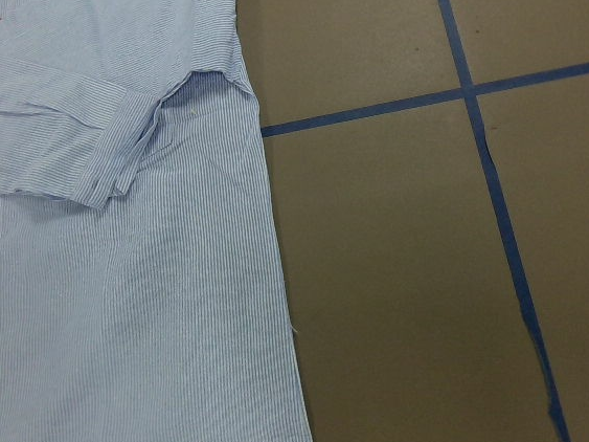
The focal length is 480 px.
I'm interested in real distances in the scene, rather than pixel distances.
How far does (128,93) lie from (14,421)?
0.298 metres

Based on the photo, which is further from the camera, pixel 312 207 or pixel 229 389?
pixel 312 207

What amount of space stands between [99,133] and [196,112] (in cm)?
9.1

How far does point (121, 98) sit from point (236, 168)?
138mm

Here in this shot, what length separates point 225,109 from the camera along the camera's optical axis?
44.0 centimetres

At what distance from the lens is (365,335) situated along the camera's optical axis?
0.367 meters

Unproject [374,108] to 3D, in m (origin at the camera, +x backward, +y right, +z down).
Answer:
(-0.419, 0.069, -0.098)

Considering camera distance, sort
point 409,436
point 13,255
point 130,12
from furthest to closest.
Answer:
1. point 130,12
2. point 13,255
3. point 409,436

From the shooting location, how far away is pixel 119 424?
14.82 inches

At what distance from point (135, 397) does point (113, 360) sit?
0.114ft

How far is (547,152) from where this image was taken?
0.382m

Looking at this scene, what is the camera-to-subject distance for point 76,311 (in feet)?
1.339

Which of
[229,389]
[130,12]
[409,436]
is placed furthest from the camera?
[130,12]

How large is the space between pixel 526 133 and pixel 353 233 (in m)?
0.163

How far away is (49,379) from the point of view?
0.396 m

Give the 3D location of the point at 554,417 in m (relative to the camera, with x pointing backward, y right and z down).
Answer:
(-0.330, 0.178, 0.134)

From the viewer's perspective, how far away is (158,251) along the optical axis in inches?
16.20

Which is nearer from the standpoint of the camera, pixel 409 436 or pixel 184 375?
pixel 409 436

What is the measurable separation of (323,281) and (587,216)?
0.206 meters

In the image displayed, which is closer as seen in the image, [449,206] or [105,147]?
[449,206]

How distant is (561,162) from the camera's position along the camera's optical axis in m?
0.377

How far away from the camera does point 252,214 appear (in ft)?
1.343

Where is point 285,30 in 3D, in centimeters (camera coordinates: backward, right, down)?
(-45.9, -0.9, -18.1)
